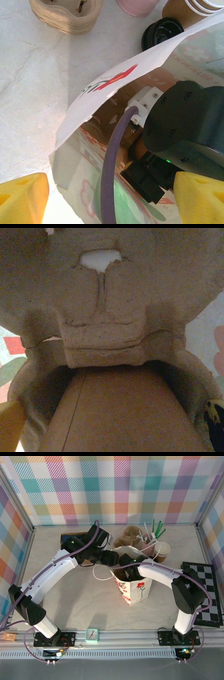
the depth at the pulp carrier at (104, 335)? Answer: 8.1 centimetres
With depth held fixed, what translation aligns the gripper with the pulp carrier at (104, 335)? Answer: left 0.5 centimetres / up 3.9 centimetres
